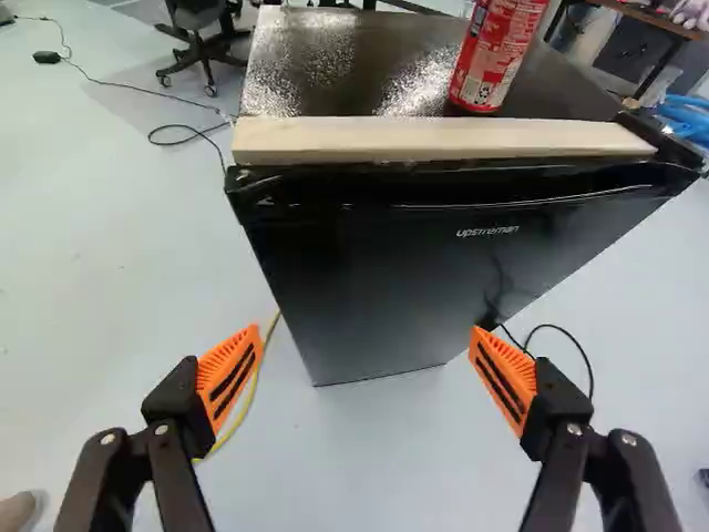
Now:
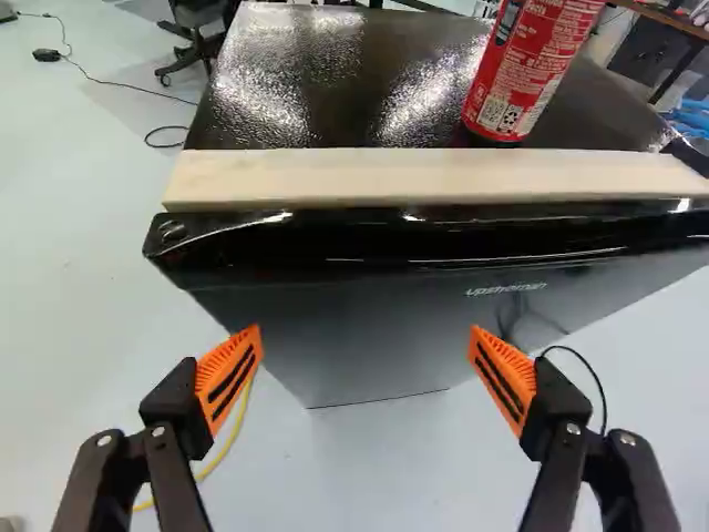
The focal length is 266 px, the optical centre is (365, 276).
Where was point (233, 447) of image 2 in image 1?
[245, 418]
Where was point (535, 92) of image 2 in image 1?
[501, 72]
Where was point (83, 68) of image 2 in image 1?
[83, 69]
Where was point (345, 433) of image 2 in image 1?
[349, 405]
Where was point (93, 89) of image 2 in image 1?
[94, 89]
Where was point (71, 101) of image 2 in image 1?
[73, 101]
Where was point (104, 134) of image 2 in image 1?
[108, 133]
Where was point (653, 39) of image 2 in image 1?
[634, 37]
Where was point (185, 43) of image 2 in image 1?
[184, 45]
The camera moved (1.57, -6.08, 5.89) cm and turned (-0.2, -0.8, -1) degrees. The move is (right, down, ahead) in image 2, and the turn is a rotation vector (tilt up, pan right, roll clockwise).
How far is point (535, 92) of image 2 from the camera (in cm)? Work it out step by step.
In image 1: (501, 72)
Lens distortion: small
With the camera's turn undone = (501, 72) rotated by (0.2, 0.8, 1) degrees = (510, 71)
Disparity in x = 510 - 535 = -25 px
Pixels from centre = 510 - 365 = 145 px
Depth = (focal length * move right - pixels from centre * move ahead) / disparity = (266 * 1.57 - 145 * 5.89) / (-25) = (417.62 - 854.05) / (-25) = -436.43 / (-25) = 17.5 cm
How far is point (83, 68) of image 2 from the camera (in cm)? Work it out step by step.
In image 1: (83, 69)
Lens distortion: too large to triangulate
Depth by eye ≈ 172.2 cm
